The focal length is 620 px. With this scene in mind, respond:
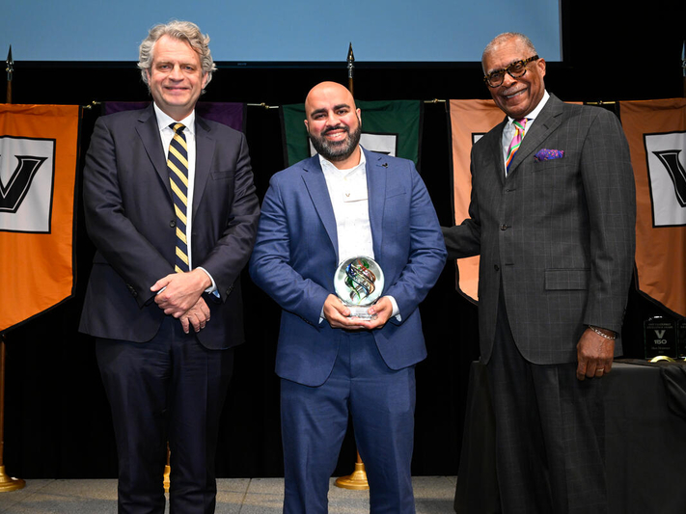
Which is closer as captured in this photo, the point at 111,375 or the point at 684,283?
the point at 111,375

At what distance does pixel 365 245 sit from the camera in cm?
213

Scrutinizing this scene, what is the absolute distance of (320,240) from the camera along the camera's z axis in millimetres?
2115

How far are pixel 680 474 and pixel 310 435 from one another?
1664 mm

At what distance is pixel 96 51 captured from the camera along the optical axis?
13.7ft

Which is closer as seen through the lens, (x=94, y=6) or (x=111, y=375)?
(x=111, y=375)

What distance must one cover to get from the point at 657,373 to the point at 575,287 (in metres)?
0.90

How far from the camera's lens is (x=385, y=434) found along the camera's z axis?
79.1 inches

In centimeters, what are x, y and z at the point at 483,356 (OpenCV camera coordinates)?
(50, 35, 219)

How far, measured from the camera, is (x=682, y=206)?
4124 millimetres

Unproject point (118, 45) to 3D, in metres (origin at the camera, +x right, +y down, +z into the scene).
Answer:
(-1.49, -1.40, 4.16)

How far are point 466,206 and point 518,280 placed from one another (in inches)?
82.2

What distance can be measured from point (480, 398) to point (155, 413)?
1597 millimetres

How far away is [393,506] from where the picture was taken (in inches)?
79.2

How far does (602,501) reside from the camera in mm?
1992

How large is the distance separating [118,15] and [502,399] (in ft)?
11.6

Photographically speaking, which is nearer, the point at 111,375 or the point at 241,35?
the point at 111,375

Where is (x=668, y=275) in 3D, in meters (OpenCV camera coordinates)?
(2.15, 0.12, 4.08)

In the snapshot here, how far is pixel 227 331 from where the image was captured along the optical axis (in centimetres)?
211

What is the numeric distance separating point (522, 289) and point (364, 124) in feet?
7.56

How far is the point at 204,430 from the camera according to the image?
2056 millimetres
